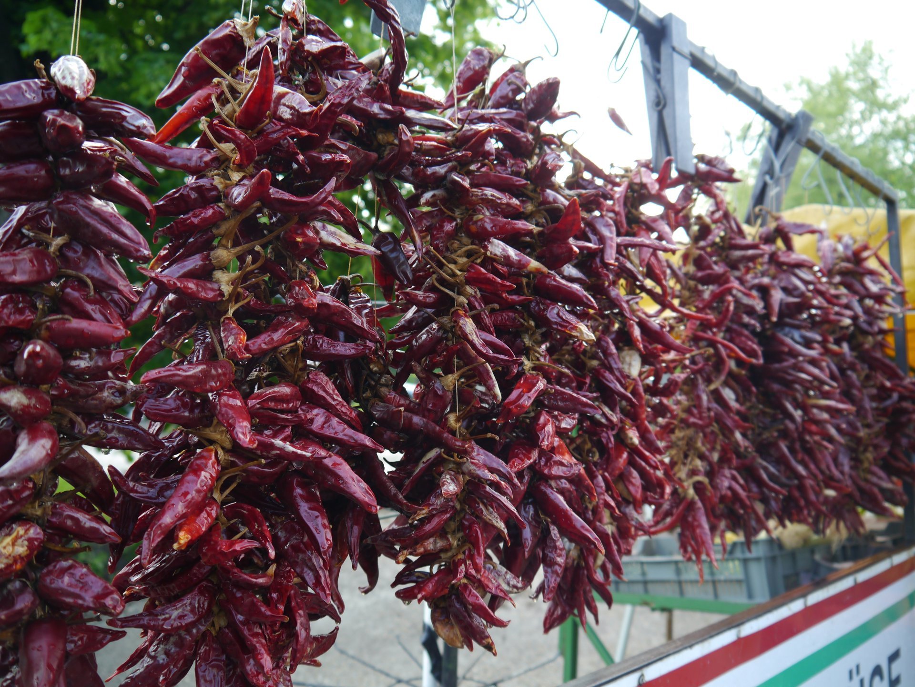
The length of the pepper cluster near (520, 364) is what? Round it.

62 cm

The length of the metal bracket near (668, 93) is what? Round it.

23 cm

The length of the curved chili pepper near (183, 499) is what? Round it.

11 cm

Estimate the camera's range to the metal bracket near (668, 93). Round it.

128 cm

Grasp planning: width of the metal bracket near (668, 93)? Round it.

6 cm

